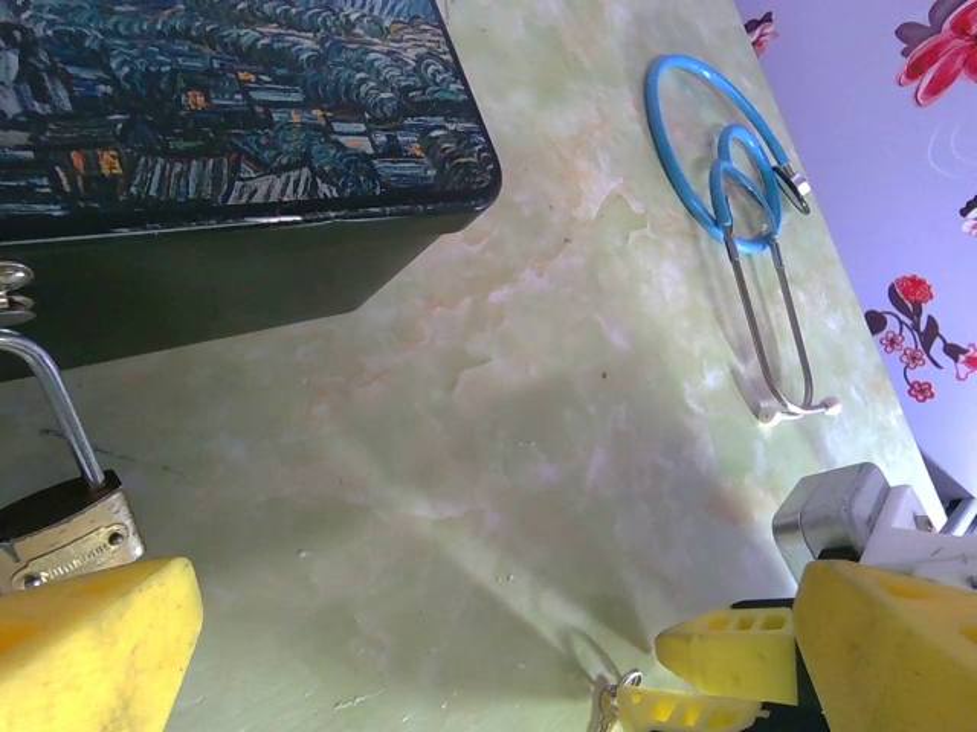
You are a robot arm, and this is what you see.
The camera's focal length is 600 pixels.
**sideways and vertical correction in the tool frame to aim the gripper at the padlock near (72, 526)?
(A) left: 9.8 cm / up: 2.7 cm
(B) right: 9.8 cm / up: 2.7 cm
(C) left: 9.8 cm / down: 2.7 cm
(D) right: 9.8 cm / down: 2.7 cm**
C

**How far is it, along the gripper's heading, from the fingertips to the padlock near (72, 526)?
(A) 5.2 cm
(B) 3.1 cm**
B

